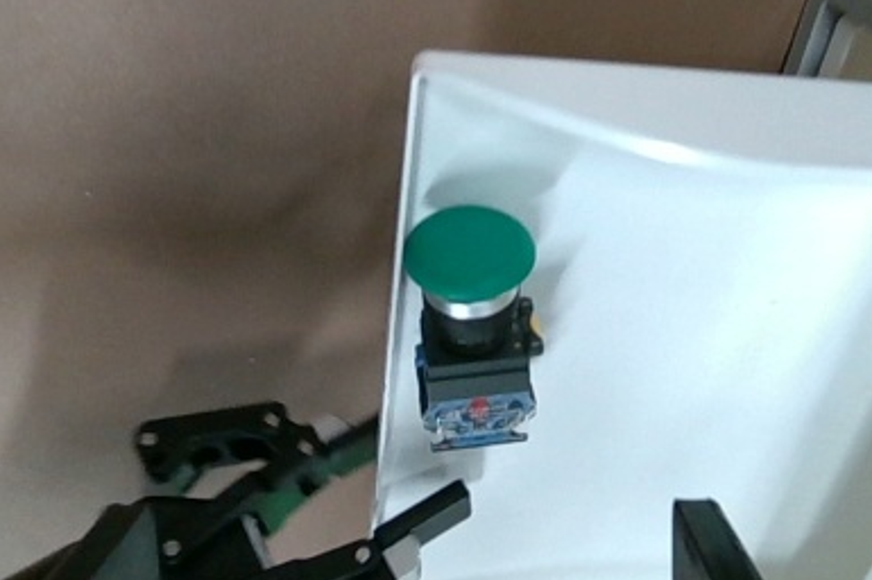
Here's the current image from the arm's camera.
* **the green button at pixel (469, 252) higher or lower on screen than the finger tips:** higher
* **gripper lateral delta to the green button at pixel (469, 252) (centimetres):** right: 1
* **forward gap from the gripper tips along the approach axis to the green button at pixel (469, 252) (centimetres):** 9
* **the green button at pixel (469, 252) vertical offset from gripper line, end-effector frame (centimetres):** up: 3
